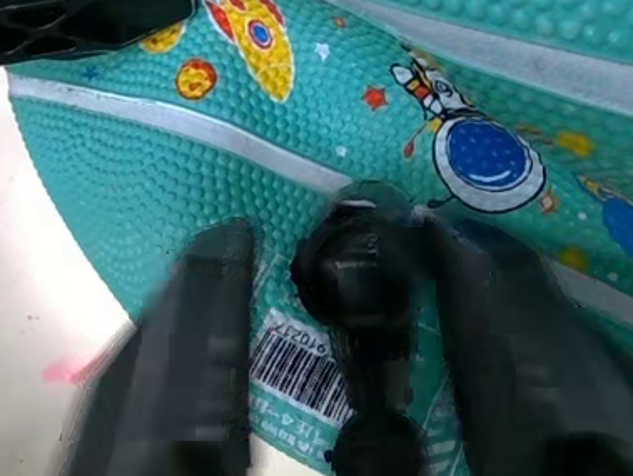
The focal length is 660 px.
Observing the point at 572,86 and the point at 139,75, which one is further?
the point at 139,75

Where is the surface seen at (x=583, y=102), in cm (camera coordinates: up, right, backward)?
(1.5, 2.9, -7.1)

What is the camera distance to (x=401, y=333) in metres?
0.09

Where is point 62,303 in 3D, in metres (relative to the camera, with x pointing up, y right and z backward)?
(-0.022, -0.088, -0.222)

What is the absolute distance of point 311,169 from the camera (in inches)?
4.53

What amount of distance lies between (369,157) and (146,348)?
0.183 ft

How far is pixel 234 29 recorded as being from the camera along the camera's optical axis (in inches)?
4.43

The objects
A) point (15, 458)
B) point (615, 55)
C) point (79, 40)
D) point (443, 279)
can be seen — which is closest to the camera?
point (615, 55)

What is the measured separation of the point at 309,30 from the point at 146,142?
3.8cm

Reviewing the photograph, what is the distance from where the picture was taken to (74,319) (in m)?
0.22

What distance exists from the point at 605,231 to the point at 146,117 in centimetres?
8.0

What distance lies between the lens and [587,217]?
3.81 inches

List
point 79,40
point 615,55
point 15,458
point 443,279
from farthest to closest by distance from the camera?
point 15,458
point 79,40
point 443,279
point 615,55

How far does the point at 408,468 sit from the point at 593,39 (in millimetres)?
59

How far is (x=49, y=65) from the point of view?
12.6 cm

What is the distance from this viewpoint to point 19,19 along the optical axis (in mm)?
110

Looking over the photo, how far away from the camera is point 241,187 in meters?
0.12

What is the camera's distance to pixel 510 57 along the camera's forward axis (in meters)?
0.07

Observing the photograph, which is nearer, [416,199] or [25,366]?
[416,199]

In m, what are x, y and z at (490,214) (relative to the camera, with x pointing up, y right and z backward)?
(0.004, 0.027, -0.105)

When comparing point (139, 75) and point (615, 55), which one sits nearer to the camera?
point (615, 55)

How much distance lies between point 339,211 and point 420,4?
0.120 ft

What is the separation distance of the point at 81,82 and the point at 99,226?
0.095 ft
